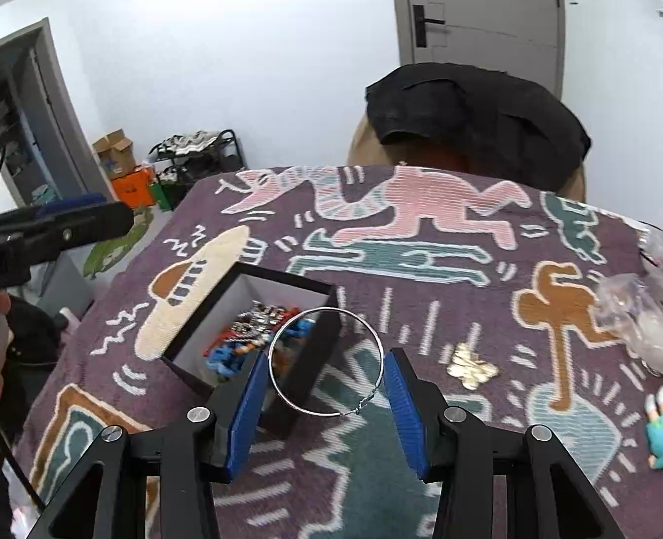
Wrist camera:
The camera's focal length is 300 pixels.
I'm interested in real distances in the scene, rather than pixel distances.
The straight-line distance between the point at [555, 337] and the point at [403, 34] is 59 in.
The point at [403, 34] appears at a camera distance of 44 in.
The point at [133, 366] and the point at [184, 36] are 76 in apart.
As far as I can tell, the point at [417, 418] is 3 in from the camera.
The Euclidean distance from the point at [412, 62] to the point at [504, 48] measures 20 in.
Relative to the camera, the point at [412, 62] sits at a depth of 48 in.
